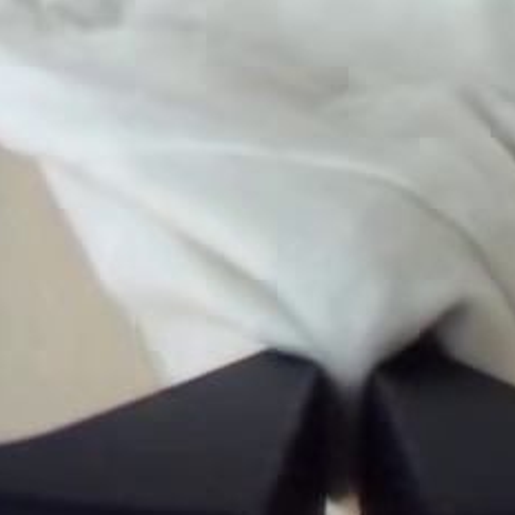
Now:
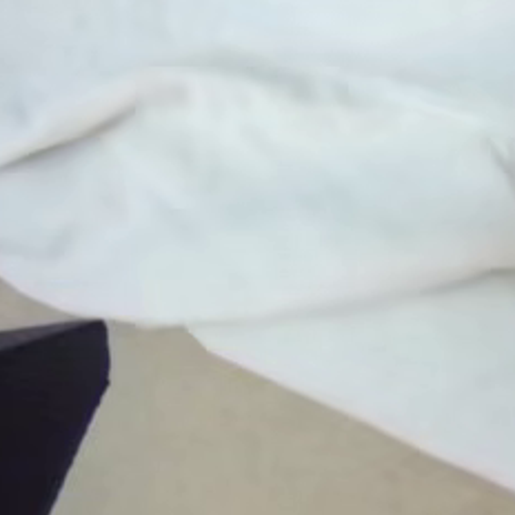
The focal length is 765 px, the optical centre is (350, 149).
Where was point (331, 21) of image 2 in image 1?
out of view
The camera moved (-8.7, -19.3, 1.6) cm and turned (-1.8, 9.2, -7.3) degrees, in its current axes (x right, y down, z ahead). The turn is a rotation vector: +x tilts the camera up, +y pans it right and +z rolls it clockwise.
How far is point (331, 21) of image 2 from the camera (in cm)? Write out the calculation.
In image 1: out of view, so can't triangulate
Depth by eye ≈ 20.7 cm
